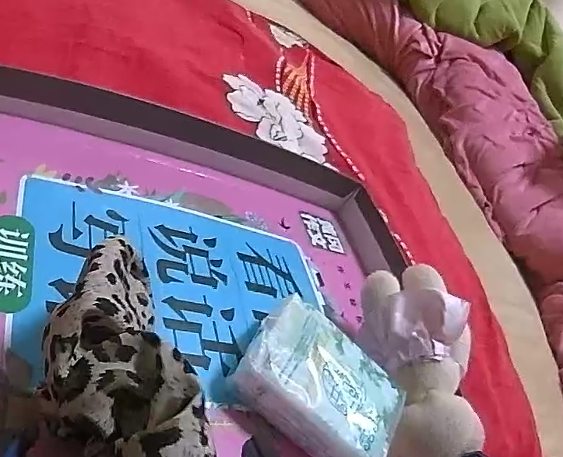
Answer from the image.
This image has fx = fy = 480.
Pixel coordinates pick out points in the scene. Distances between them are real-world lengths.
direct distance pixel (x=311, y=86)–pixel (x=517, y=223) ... 45.8cm
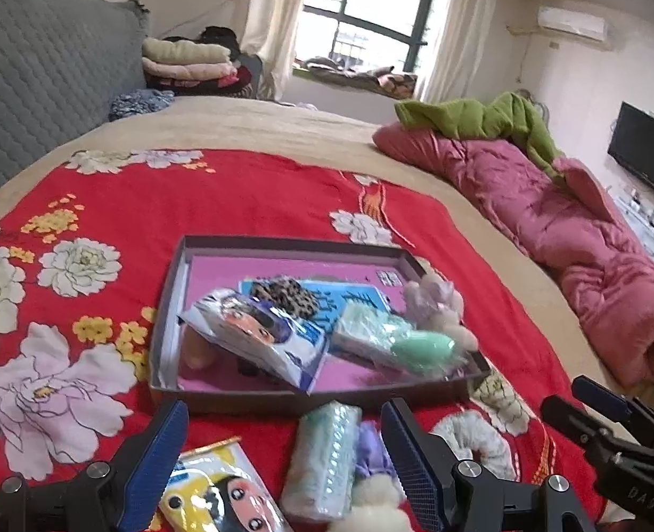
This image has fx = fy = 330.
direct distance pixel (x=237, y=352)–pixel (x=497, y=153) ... 106.3cm
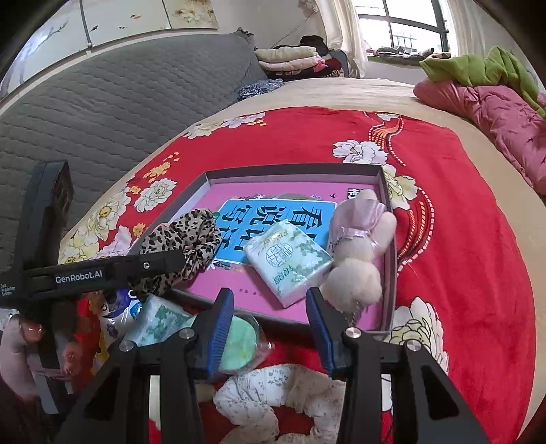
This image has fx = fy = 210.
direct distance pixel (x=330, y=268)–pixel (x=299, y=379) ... 9.1cm
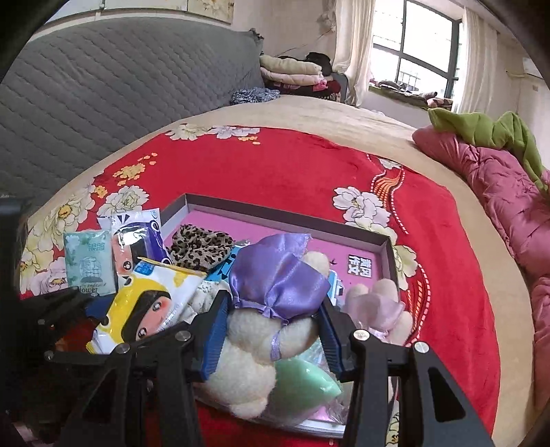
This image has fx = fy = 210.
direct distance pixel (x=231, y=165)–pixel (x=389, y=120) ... 127.2cm
